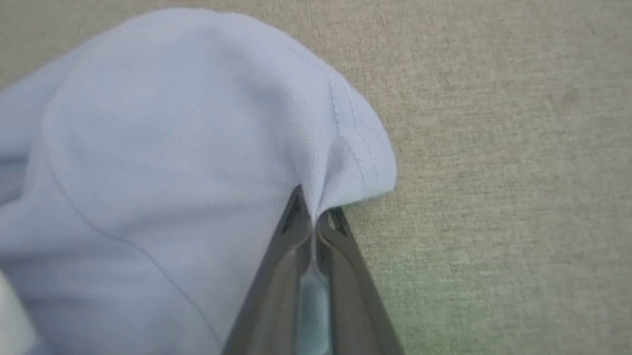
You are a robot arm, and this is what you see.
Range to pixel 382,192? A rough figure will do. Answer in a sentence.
The distance from the camera to pixel 382,192 comes out to 10 cm.
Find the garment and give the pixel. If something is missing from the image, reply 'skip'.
179,133
